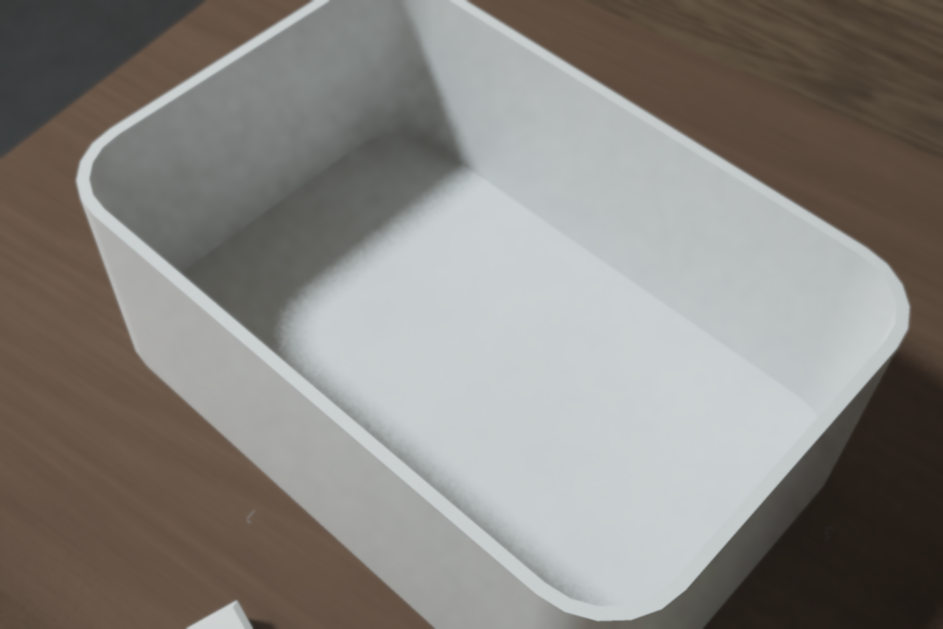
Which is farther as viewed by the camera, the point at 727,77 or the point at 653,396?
the point at 727,77

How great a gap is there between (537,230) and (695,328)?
0.066 meters

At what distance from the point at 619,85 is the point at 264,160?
0.149 meters

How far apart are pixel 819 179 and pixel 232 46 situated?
0.771 ft

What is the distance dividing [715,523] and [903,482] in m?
0.063

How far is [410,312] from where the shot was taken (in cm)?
39.7

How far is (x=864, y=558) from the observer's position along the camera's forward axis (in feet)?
1.149

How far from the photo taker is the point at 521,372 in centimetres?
38.3

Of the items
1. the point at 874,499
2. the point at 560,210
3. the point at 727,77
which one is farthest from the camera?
the point at 727,77

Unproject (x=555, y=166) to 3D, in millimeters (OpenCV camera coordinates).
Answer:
(28, -49, 398)

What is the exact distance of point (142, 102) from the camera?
45.8 centimetres

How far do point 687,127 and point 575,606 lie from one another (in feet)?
0.801

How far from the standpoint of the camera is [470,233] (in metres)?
0.418

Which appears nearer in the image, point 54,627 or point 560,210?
point 54,627

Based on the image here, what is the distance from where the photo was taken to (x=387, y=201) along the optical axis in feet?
1.398

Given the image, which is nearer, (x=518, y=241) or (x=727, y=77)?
(x=518, y=241)

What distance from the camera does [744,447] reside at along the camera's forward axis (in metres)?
0.368

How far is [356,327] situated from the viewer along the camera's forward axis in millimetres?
393

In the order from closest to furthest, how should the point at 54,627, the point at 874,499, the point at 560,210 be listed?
the point at 54,627 → the point at 874,499 → the point at 560,210

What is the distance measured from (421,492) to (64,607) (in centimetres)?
12.6

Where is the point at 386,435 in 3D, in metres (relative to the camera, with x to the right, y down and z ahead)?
(-0.026, 0.037, 0.368)

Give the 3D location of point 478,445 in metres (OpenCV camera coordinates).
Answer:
(0.002, 0.041, 0.367)

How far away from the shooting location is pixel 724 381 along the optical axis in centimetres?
38.3
